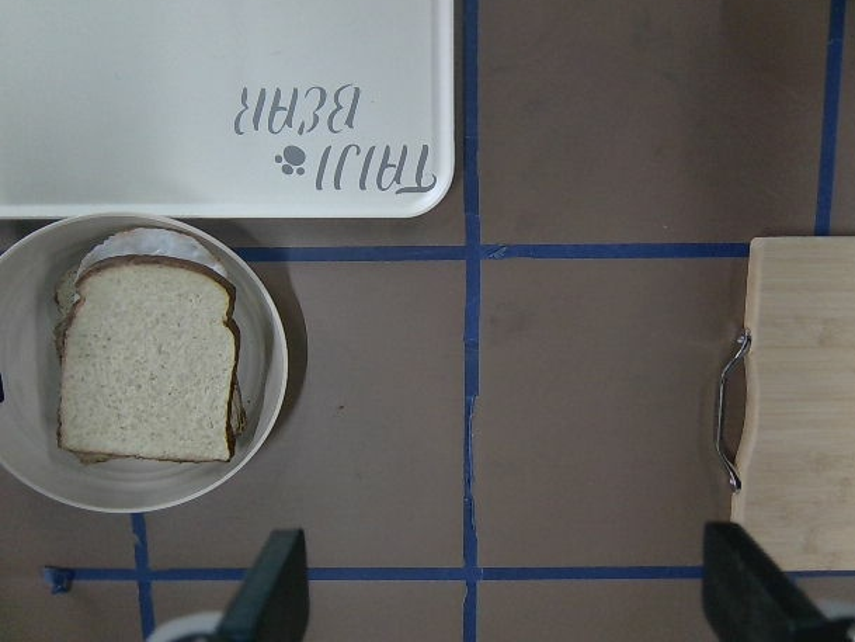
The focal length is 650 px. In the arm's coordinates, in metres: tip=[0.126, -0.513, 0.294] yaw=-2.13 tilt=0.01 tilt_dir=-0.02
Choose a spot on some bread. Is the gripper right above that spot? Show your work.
Bread: pixel (150, 336)
Spot straight below the gripper: (473, 344)
Error right in the image ≈ -0.202 m
Error up in the image ≈ 0.017 m
Image right, in the arm's axes = (cos(yaw), sin(yaw)) = (cos(-2.13), sin(-2.13)) = (-0.531, -0.848)
Image up, in the arm's axes = (-sin(yaw), cos(yaw)) = (0.848, -0.531)
Move = error right * image right + error up * image up = -0.202 * (-0.531, -0.848) + 0.017 * (0.848, -0.531) = (0.122, 0.162) m
Goal = tip + move = (0.126, -0.513) + (0.122, 0.162) = (0.248, -0.351) m
Length of the move = sqrt(0.122^2 + 0.162^2) = 0.203 m
Lined up (within 0.02 m)? 0.203 >= 0.02, so no
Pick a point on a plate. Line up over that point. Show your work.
Plate: pixel (120, 486)
Spot straight below the gripper: (473, 344)
Error right in the image ≈ -0.253 m
Error up in the image ≈ -0.096 m
Image right, in the arm's axes = (cos(yaw), sin(yaw)) = (cos(-2.13), sin(-2.13)) = (-0.531, -0.848)
Image up, in the arm's axes = (-sin(yaw), cos(yaw)) = (0.848, -0.531)
Move = error right * image right + error up * image up = -0.253 * (-0.531, -0.848) + (-0.096) * (0.848, -0.531) = (0.053, 0.266) m
Goal = tip + move = (0.126, -0.513) + (0.053, 0.266) = (0.179, -0.247) m
Length of the move = sqrt(0.053^2 + 0.266^2) = 0.271 m
Lined up before the move (within 0.02 m)? 0.271 >= 0.02, so no
